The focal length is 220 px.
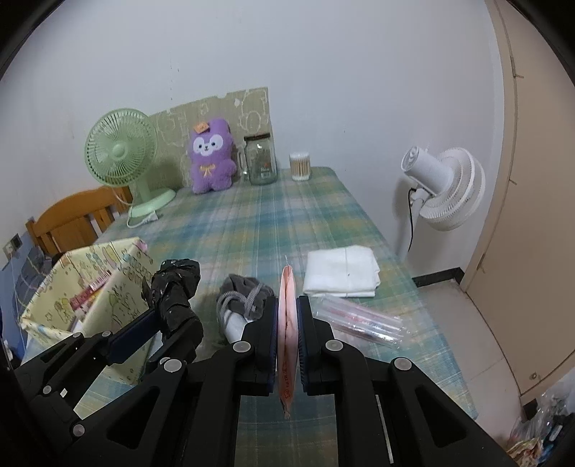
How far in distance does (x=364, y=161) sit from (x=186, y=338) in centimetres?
74.9

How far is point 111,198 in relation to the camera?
2.109 feet

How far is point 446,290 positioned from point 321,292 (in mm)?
1249

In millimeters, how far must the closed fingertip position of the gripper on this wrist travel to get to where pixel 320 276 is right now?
138

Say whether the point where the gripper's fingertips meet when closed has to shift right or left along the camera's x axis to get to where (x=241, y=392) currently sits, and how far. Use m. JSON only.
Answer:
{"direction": "left", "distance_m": 0.017}

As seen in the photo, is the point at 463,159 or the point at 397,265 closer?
the point at 397,265

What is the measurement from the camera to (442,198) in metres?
0.536

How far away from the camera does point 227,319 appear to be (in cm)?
22.5

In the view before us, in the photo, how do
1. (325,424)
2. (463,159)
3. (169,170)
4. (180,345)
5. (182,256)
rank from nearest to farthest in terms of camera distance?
(180,345)
(325,424)
(182,256)
(463,159)
(169,170)

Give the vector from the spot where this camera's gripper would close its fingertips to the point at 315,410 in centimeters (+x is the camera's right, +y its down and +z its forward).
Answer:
(2.5, 10.7, 2.5)

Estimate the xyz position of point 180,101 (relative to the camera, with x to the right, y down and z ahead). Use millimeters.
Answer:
(-331, -459, 530)

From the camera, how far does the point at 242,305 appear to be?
0.223 meters

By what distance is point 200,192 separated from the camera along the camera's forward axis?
608mm

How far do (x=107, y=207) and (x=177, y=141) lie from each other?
42.6 cm

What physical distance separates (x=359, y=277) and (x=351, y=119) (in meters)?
0.584

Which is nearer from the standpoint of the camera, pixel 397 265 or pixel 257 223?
pixel 397 265

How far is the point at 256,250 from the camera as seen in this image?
0.354 metres

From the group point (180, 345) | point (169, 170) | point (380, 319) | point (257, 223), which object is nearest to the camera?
point (180, 345)

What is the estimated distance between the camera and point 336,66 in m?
0.500

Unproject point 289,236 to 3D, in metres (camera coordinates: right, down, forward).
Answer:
(0.007, -0.018, 0.376)

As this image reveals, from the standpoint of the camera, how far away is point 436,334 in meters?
0.190

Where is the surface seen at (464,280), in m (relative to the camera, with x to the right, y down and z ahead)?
(1.087, 0.201, 1.015)

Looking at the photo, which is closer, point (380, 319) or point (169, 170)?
point (380, 319)

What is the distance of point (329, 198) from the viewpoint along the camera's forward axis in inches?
19.11

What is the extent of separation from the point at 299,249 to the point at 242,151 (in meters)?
0.460

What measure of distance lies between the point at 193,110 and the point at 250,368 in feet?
2.397

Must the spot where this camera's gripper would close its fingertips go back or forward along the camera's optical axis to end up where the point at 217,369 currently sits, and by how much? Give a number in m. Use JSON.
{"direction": "back", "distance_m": 0.064}
